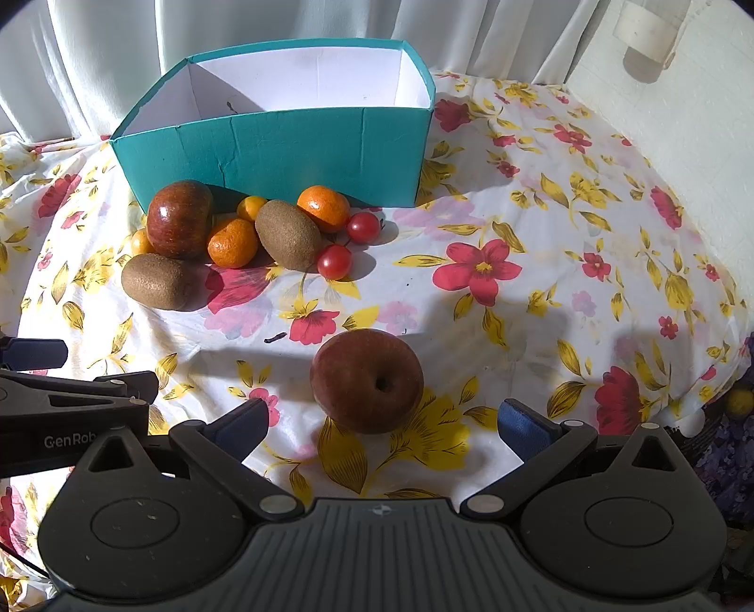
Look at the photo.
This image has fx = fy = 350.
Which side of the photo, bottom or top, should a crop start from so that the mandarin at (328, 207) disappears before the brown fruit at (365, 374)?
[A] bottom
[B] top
B
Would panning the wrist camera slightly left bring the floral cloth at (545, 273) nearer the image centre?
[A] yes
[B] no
B
